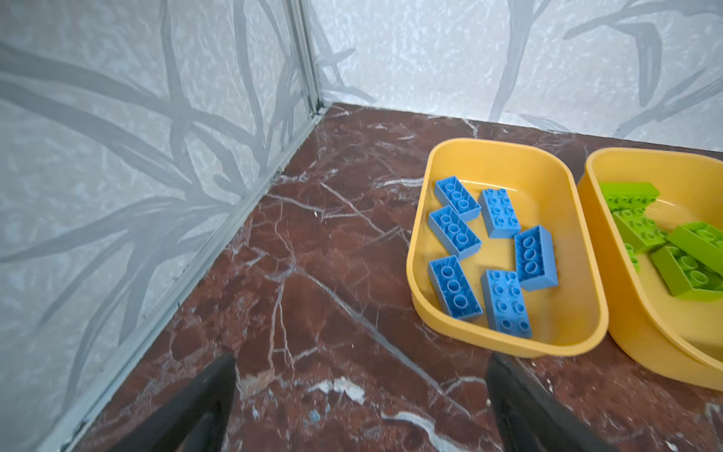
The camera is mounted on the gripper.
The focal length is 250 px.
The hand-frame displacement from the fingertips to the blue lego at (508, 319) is 14.6 centimeters to the right, 10.0 centimeters down and 11.9 centimeters forward.
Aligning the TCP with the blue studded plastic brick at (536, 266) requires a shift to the right.
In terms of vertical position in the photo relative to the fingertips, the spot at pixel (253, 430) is further down.
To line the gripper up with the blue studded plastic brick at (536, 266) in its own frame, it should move 19.4 centimeters to the right and 7.4 centimeters down.
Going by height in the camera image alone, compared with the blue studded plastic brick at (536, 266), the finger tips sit lower.
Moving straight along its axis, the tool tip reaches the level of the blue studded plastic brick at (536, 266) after 16.5 centimeters.
